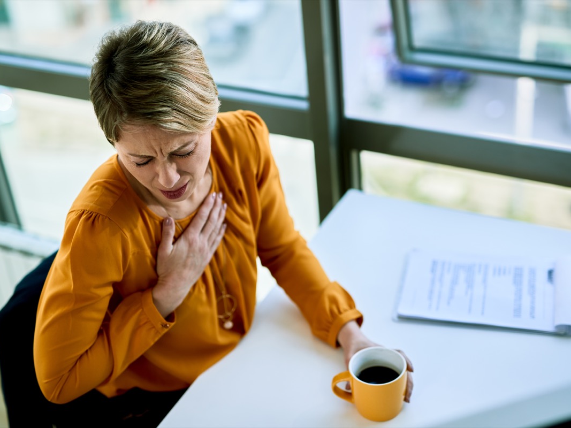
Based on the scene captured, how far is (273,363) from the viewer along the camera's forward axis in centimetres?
126

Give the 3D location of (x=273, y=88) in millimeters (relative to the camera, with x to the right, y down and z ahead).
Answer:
(-39, -400, 2043)

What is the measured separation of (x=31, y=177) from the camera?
2749 millimetres

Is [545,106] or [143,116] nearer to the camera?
[143,116]

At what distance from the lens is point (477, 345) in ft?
4.04

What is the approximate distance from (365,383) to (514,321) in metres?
0.38

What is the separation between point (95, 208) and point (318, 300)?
19.2 inches

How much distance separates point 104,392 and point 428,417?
678 mm

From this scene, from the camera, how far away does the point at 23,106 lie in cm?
259

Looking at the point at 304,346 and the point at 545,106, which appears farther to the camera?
the point at 545,106

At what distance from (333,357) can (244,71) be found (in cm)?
116

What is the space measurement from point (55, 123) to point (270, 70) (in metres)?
1.03

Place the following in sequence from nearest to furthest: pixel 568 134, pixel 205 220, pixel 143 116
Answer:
pixel 143 116 < pixel 205 220 < pixel 568 134

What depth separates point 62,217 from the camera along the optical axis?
2833 mm

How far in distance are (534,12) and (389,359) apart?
115 cm

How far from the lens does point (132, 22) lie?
1139 mm

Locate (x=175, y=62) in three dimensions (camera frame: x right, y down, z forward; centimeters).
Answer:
(-18, -25, 105)

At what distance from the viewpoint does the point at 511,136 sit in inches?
69.4

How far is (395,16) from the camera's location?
6.19 feet

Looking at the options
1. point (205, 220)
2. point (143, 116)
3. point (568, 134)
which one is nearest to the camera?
point (143, 116)

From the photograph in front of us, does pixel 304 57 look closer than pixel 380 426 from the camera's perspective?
No

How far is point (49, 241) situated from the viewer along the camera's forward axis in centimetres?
226

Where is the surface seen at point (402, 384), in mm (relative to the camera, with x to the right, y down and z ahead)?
(195, 284, 1068)
